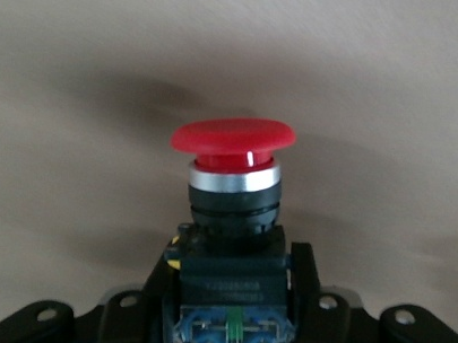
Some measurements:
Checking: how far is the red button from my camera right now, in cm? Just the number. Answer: 13.3
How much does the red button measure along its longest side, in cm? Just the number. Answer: 3.7
